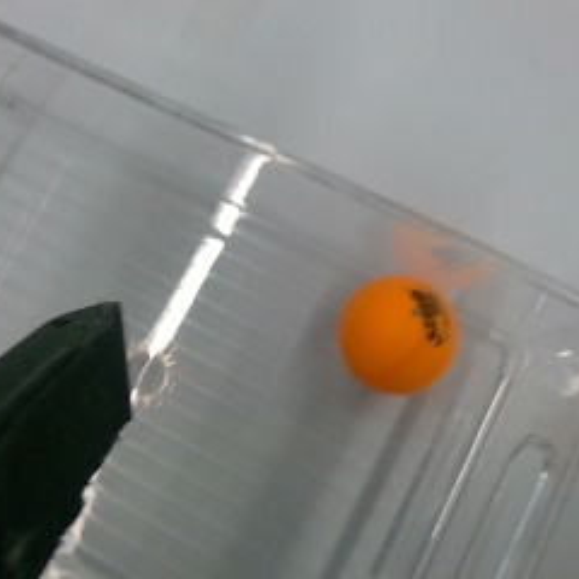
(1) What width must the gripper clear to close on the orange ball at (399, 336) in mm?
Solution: 39 mm
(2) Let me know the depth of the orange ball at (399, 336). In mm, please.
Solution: 162 mm
